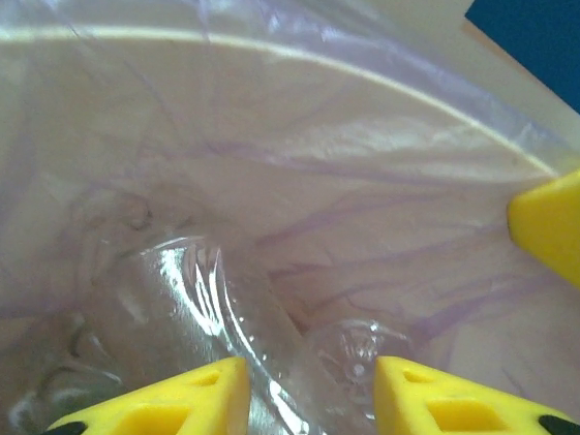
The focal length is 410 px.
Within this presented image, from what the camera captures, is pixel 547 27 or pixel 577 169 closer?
pixel 577 169

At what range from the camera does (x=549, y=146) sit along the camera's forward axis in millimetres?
115

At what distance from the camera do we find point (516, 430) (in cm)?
5.9

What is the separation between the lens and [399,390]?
73 mm

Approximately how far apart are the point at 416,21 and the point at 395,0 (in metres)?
0.05

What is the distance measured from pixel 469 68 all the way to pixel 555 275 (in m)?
0.54

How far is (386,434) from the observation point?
0.270 ft

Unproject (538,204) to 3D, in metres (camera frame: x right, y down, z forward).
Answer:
(0.069, -0.004, 0.109)

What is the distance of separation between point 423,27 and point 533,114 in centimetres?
20.3

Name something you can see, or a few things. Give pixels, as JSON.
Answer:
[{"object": "clear bottle", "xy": [233, 321]}]

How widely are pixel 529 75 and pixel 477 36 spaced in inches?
3.52

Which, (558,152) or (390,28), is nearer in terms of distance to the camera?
(558,152)

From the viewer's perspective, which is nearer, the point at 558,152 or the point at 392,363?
the point at 392,363

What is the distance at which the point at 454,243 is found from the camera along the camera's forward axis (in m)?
0.13

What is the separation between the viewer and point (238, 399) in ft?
0.28

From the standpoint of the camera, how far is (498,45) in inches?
21.08

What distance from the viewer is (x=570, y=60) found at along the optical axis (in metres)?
0.49

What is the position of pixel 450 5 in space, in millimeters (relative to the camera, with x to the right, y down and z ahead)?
(222, -294, 558)
